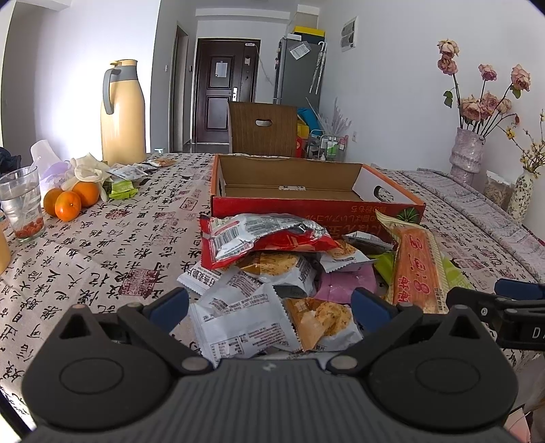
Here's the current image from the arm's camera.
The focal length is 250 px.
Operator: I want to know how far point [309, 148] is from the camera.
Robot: 2.53 meters
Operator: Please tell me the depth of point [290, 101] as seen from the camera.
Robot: 2.96 meters
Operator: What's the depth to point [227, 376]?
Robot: 0.05 meters
